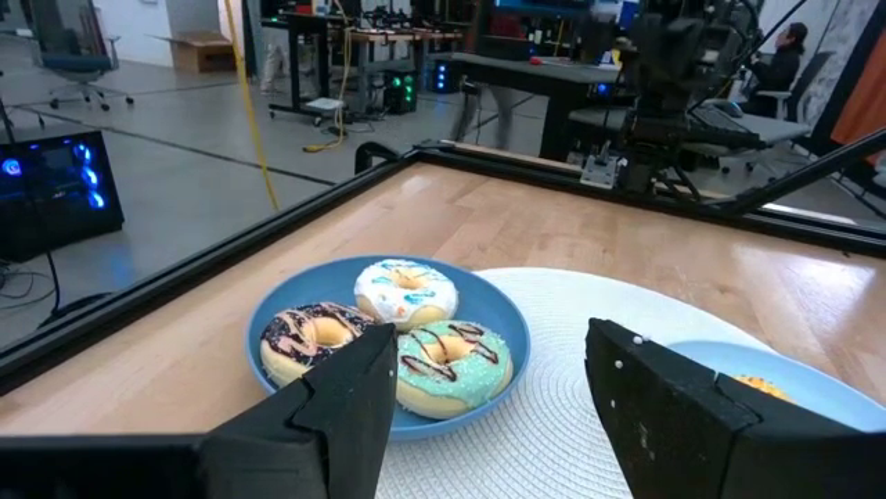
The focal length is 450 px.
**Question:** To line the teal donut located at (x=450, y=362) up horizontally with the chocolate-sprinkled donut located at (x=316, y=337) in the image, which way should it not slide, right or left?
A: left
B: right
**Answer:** B: right

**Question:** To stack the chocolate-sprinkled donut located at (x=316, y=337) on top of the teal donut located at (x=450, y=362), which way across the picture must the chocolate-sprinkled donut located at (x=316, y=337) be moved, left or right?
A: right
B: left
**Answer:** A: right

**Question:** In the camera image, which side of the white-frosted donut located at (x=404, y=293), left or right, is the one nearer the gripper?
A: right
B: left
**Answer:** A: right

